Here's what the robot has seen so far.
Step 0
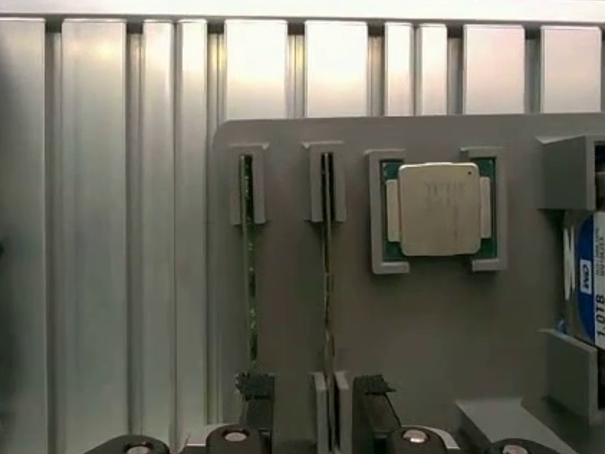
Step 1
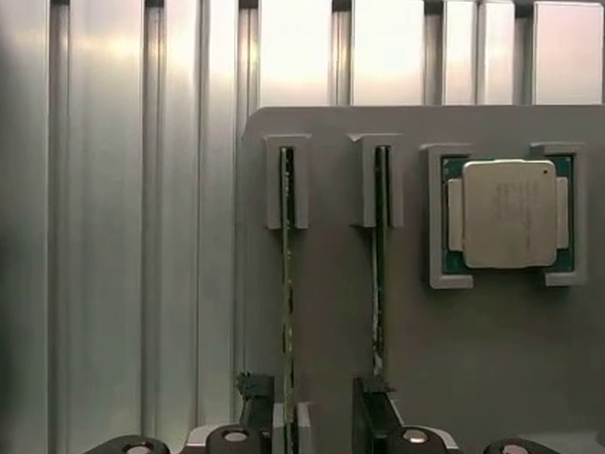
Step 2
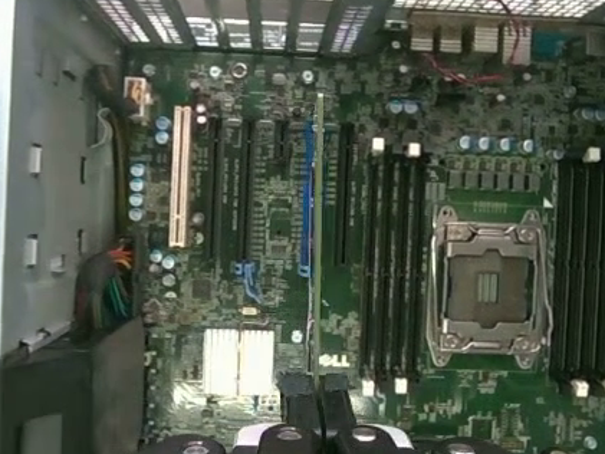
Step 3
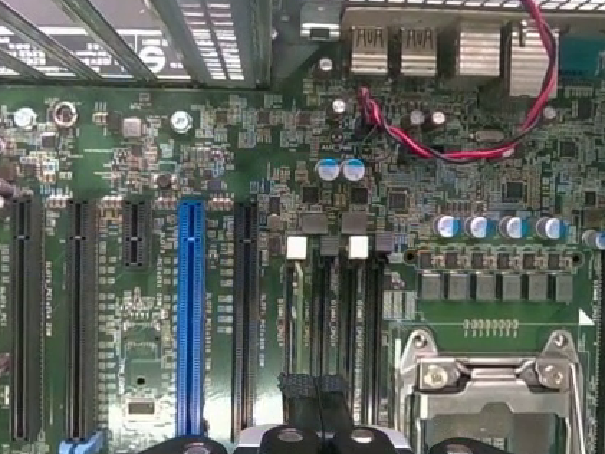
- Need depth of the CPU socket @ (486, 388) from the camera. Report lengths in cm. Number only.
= 21.6
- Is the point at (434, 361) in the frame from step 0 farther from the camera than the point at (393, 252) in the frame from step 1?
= Yes
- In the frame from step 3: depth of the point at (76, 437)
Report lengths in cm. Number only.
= 20.8
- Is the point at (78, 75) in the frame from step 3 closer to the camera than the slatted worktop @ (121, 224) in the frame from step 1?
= Yes
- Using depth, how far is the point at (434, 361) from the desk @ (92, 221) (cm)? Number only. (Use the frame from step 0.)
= 18.2
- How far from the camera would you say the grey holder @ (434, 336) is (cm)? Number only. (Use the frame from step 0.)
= 28.0
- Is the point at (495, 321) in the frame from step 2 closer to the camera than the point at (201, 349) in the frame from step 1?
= No
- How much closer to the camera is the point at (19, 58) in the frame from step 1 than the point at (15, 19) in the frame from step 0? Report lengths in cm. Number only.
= 3.8
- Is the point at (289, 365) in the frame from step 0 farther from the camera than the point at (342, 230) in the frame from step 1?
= Yes
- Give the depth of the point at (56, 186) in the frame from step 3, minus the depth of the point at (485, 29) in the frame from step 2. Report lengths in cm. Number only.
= -12.5
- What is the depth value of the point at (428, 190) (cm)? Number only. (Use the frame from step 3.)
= 22.0
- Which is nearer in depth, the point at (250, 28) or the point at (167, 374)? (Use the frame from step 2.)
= point at (250, 28)
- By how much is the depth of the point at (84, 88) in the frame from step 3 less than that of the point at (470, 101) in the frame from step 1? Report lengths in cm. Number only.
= 3.5
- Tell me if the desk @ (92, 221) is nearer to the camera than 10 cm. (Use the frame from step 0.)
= No
